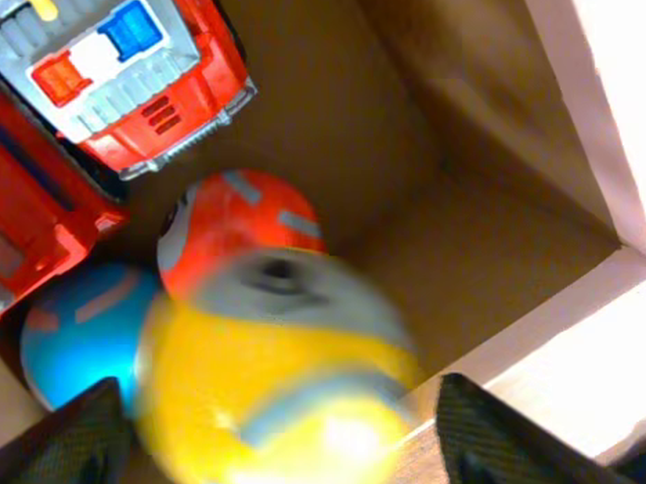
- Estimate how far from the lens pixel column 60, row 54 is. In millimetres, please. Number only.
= 90
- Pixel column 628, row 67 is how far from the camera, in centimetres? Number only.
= 20.1
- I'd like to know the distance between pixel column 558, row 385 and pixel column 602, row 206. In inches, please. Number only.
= 7.9
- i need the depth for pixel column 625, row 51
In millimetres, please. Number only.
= 199
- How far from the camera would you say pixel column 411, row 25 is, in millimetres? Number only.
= 140
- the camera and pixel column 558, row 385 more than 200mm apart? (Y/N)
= Y
